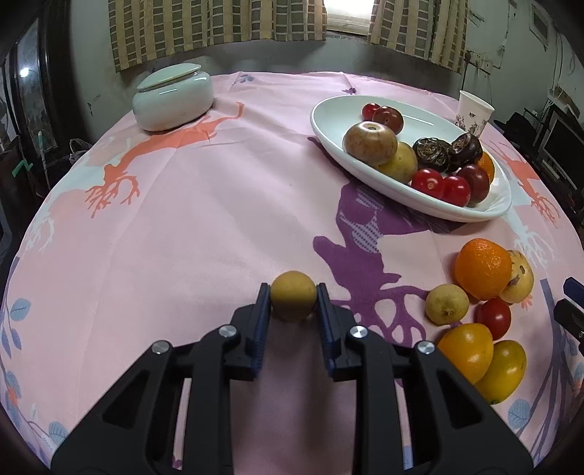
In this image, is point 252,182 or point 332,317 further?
point 252,182

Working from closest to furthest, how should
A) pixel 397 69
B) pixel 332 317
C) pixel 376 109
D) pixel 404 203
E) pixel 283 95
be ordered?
1. pixel 332 317
2. pixel 404 203
3. pixel 376 109
4. pixel 283 95
5. pixel 397 69

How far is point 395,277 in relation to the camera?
0.14 meters

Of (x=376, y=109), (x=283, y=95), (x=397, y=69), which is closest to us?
(x=376, y=109)

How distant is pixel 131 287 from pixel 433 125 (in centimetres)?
41.5

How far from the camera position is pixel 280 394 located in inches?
3.71

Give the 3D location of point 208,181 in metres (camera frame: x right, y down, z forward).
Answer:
(-0.075, -0.045, 0.190)

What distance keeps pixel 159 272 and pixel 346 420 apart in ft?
0.49

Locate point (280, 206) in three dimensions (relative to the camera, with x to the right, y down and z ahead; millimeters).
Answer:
(-9, -19, 172)

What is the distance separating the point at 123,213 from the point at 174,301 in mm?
112

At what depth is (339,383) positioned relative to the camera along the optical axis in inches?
3.85

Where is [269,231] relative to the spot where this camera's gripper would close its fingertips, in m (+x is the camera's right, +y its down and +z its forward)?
(-0.015, -0.035, 0.027)

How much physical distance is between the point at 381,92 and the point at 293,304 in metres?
0.45

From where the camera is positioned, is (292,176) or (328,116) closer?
(292,176)

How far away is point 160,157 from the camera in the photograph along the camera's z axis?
221 millimetres

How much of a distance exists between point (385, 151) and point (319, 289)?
0.355 ft

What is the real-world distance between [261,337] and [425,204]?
0.445ft

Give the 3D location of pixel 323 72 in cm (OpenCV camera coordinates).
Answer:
(7.7, -38.5, 44.1)

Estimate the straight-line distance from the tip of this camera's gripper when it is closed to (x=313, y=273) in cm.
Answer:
1.8

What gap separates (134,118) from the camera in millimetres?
314

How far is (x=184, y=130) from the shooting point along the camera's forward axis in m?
0.26

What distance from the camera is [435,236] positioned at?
156 mm

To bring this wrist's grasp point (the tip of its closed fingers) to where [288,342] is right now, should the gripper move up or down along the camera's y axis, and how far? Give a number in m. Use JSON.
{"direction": "down", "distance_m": 0.026}

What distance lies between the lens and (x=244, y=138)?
237 millimetres

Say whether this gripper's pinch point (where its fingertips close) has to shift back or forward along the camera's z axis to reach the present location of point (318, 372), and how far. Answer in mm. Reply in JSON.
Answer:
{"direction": "back", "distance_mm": 29}

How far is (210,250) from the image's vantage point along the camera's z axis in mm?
147

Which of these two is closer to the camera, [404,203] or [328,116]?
[404,203]
